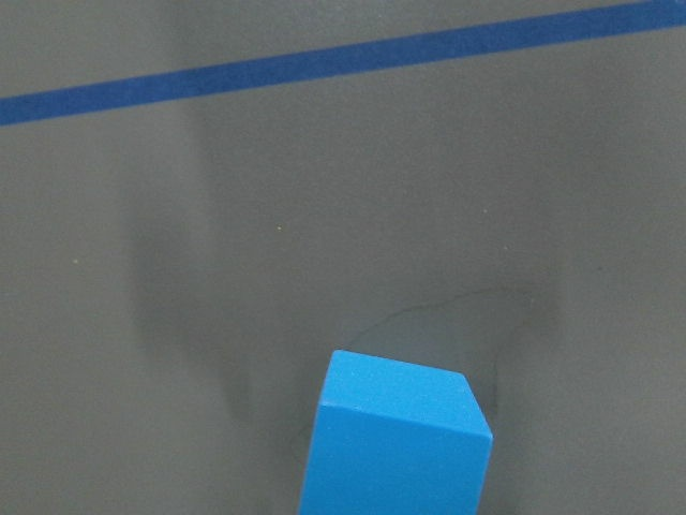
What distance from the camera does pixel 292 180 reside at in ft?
0.60

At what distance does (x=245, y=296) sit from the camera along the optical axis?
0.19 metres

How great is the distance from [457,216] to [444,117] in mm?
36

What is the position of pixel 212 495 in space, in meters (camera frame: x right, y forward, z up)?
(-0.053, 0.199, -0.097)

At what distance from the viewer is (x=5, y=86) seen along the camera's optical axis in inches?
7.32

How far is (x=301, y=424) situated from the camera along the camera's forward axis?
0.19 meters

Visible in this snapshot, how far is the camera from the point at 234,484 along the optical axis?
198mm

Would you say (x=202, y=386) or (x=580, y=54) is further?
(x=202, y=386)

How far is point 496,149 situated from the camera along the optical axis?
0.18m

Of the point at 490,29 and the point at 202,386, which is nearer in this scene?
the point at 490,29

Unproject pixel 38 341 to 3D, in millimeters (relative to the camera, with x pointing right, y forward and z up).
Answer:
(-122, 196, -34)

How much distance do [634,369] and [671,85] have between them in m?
0.10

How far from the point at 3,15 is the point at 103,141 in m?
0.06

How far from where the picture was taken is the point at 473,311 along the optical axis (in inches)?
7.27

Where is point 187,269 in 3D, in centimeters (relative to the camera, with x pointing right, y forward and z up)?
(-6.0, 18.9, -0.5)

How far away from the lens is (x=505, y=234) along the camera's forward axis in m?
0.18

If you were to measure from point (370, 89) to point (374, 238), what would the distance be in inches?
2.12

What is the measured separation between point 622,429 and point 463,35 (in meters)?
0.16

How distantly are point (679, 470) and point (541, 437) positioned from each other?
0.175 feet

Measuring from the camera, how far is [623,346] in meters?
0.18
